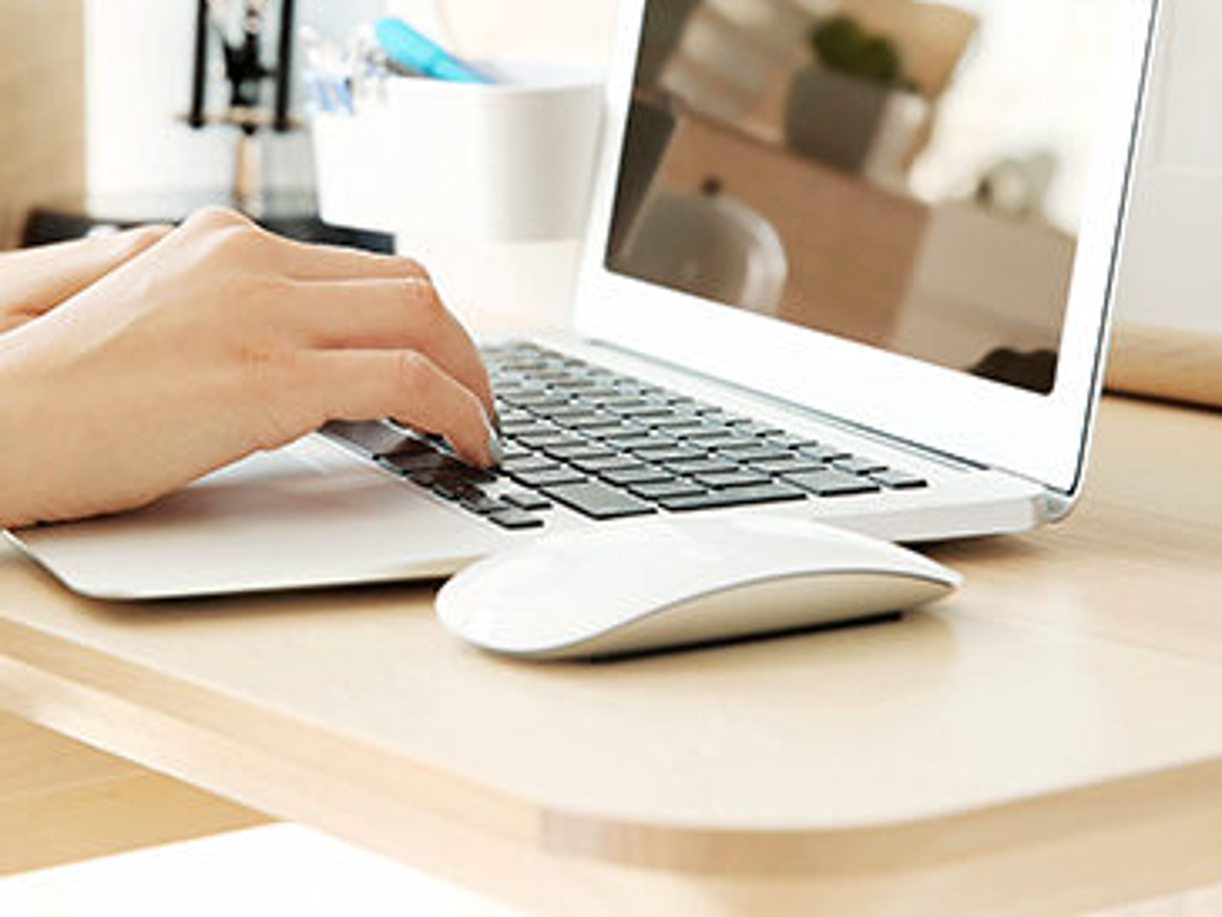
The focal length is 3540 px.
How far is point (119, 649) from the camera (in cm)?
72.2
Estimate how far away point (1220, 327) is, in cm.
102.3
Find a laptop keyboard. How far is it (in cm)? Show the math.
Pixel: (616, 451)
Edge pixels: (327, 431), (924, 485)
Apparent size = √((924 - 327)² + (485 - 431)²) = 599 px
Physical size ≈ 14.5 cm
Depth = focal length · physical size / apparent size = 3540 · 14.5 / 599 = 85.7 cm
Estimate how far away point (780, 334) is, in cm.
94.1
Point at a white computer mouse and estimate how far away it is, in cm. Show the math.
Pixel: (679, 582)
Edge pixels: (438, 602), (948, 569)
Apparent size = √((948 - 438)² + (602 - 569)²) = 511 px
Physical size ≈ 10.4 cm
Depth = focal length · physical size / apparent size = 3540 · 10.4 / 511 = 72.0 cm
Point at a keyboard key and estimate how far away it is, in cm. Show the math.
Pixel: (736, 498)
Edge pixels: (666, 505), (797, 492)
Apparent size = √((797 - 666)² + (505 - 492)²) = 132 px
Physical size ≈ 3.0 cm
Depth = focal length · physical size / apparent size = 3540 · 3.0 / 132 = 80.5 cm
